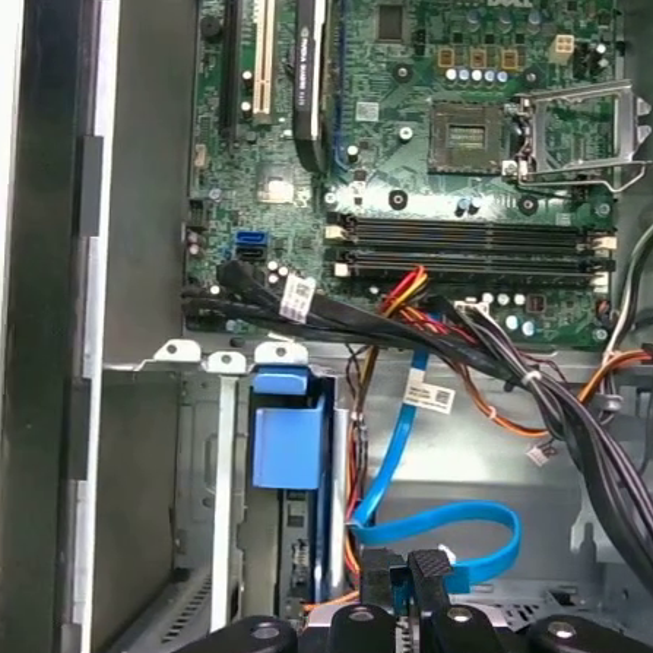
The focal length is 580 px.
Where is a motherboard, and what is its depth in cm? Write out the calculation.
Pixel: (371, 143)
Endpoints: (193, 164), (595, 173)
Apparent span = sqrt((595 - 193)^2 + (173 - 164)^2) = 402 px
Actual span: about 22.8 cm
Depth = focal length * actual span / apparent span = 580 * 22.8 / 402 = 32.9 cm
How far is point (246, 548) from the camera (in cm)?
19.4
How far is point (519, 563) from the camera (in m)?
0.344
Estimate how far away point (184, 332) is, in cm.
33.5
